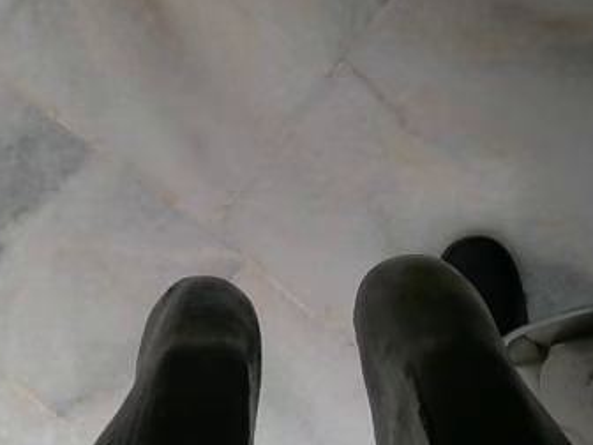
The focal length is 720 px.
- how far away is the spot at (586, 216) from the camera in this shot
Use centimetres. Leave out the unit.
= 63
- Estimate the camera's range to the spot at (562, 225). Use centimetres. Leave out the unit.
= 64
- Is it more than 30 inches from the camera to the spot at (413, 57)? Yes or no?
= No
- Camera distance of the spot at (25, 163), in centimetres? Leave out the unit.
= 71
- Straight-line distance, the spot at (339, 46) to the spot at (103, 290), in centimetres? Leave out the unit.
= 32
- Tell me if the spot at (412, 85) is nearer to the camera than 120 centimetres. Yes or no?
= Yes
